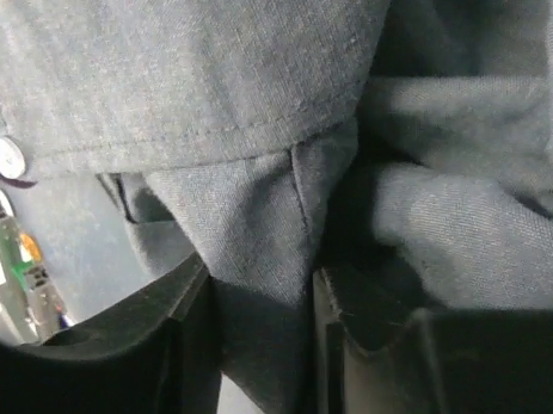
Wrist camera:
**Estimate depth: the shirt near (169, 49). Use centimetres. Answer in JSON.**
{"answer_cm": 9.9}

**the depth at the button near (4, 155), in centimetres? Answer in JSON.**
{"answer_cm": 13.2}

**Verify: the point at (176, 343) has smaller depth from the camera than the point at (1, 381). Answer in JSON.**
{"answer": false}

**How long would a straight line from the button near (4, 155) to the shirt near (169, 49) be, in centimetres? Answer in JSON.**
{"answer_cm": 6.2}

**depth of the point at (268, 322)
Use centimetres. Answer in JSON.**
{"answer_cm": 11.9}

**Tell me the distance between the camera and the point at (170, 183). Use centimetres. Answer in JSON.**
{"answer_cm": 11.2}

